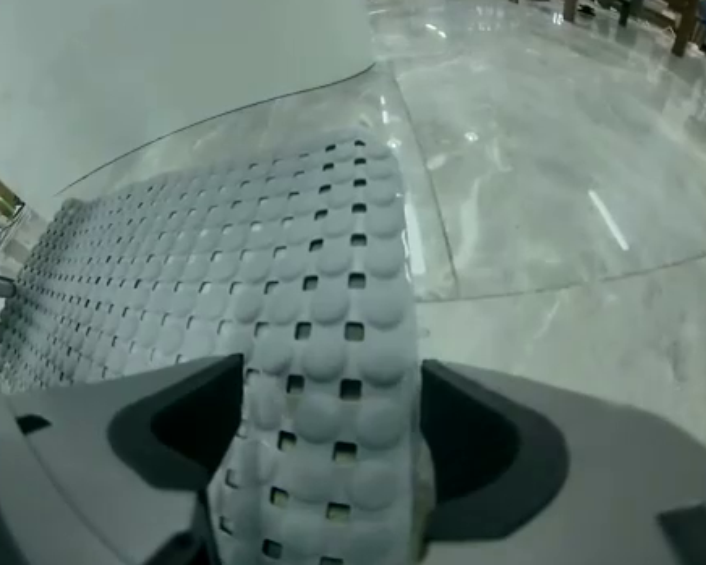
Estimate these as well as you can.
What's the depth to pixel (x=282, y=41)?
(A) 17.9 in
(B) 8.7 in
(B)

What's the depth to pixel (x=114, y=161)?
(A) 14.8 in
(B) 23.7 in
(A)

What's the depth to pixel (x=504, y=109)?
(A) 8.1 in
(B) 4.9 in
(A)

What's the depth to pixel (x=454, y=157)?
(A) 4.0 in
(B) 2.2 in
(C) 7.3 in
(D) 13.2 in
(C)

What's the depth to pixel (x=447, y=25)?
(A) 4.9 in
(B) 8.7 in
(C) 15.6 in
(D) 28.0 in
(C)

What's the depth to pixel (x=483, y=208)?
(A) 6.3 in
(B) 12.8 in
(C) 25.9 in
(A)

